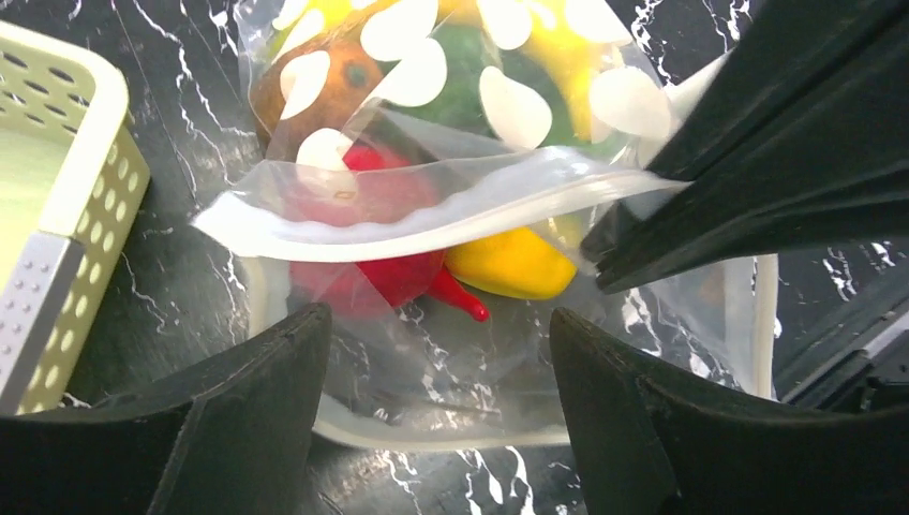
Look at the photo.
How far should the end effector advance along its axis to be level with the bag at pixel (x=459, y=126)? Roughly 2.9 cm.
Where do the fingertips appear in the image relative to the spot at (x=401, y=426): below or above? Above.
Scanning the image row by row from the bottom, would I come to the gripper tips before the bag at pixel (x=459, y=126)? Yes.
